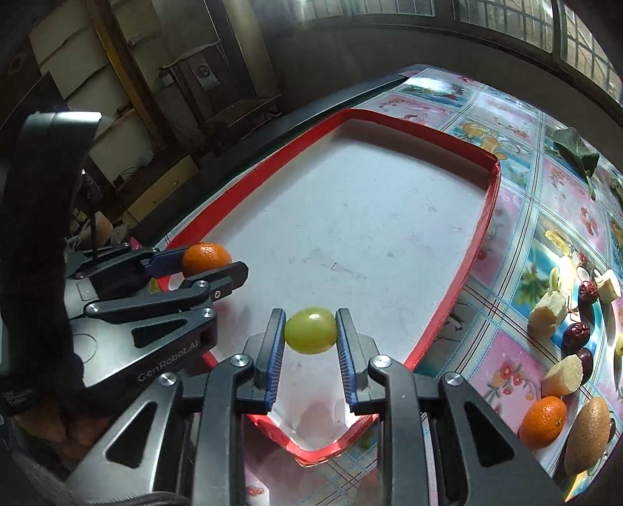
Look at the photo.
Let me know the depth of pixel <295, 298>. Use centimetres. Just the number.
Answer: 16.9
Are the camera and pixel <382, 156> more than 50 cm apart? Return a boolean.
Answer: False
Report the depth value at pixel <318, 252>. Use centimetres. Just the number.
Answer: 18.6
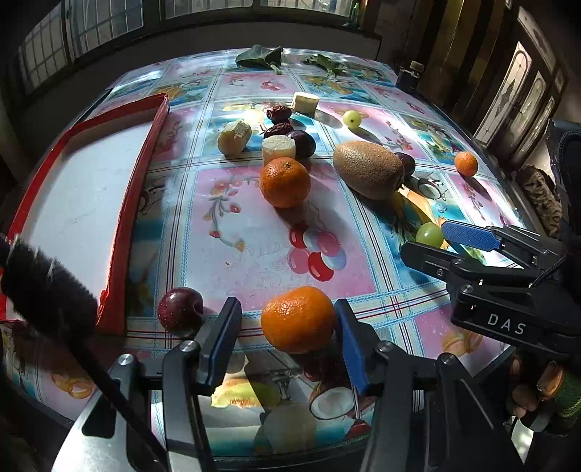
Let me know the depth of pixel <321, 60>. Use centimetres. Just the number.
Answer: 37.1
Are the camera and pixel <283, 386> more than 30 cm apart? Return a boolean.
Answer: False
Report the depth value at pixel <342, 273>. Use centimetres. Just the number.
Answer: 14.3
